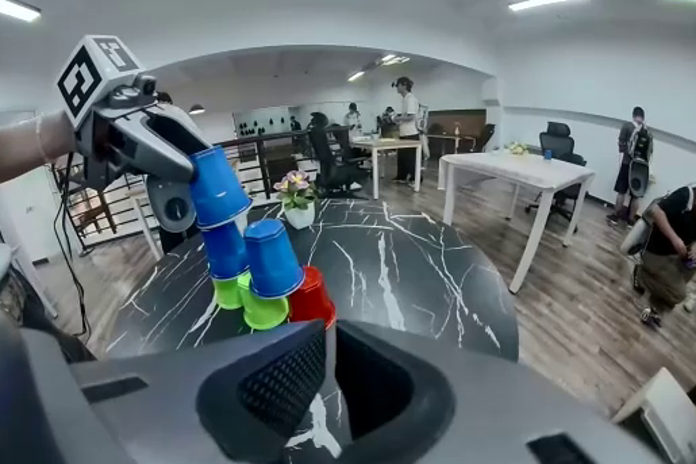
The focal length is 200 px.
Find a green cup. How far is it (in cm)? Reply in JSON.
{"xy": [264, 307], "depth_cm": 26.6}
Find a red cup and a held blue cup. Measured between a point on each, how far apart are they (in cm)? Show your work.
Red cup: at (314, 298), depth ≈ 25.0 cm
Held blue cup: at (218, 188), depth ≈ 19.5 cm
Offset across the image ≈ 16.3 cm
Depth offset = 25.0 − 19.5 = 5.5 cm
Straight-line distance = √(offset across the image² + depth offset²) = √(16.3² + 5.5²) = 17.2 cm
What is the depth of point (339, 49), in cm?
235.7
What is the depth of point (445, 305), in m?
0.282
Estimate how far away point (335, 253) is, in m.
0.438
